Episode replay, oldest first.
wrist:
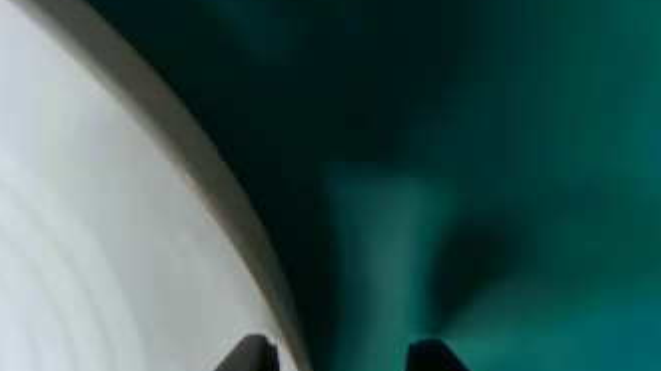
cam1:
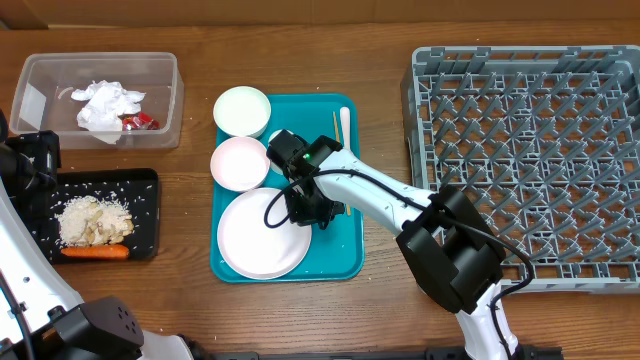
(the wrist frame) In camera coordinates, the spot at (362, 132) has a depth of 9 centimeters.
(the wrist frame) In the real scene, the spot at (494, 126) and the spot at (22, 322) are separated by 9 centimeters, point to point.
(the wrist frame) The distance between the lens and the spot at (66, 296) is 11 centimeters.
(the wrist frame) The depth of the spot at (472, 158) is 9 centimeters.
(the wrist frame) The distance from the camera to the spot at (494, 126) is 9 centimeters.
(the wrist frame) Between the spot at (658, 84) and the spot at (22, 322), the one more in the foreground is the spot at (658, 84).
